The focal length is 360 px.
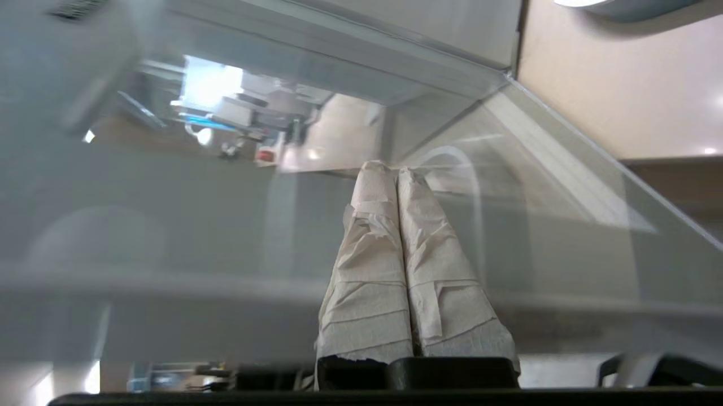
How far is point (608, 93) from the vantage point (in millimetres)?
368

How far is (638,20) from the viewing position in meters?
0.341

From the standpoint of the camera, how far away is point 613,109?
361mm

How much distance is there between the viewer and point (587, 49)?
1.297 ft

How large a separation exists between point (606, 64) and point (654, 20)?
0.049 m

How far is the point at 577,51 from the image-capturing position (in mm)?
406

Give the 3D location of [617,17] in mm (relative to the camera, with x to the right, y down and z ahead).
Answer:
(240, -175, 346)

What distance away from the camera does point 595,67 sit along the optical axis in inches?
15.14

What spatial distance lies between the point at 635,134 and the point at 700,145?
53mm

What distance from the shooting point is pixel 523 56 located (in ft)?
1.594

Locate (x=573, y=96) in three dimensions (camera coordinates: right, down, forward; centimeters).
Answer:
(23.2, -11.9, 40.7)

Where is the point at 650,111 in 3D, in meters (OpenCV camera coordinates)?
(0.257, -0.082, 0.328)

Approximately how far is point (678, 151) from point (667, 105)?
4.2cm

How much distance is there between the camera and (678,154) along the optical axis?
0.303m

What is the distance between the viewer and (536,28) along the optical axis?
0.468 meters
